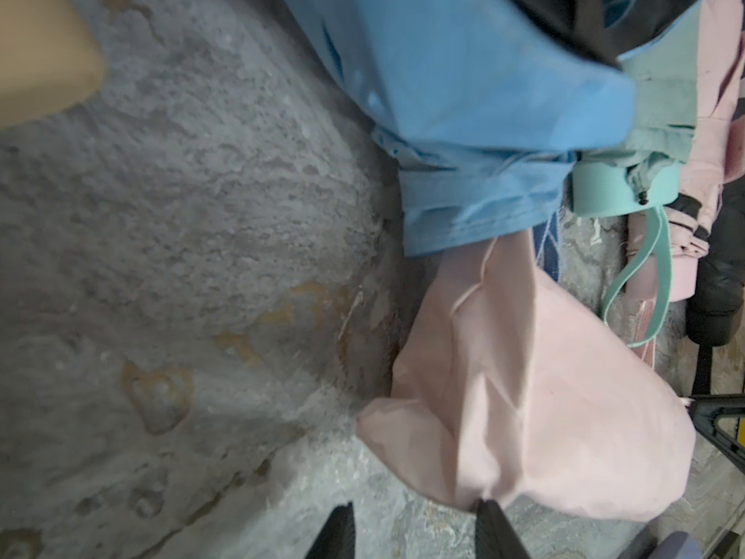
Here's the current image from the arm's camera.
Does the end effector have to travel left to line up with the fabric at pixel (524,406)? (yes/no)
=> no
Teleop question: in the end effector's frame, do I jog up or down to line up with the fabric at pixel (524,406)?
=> up
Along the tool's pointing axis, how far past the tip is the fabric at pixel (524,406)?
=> 0.7 centimetres
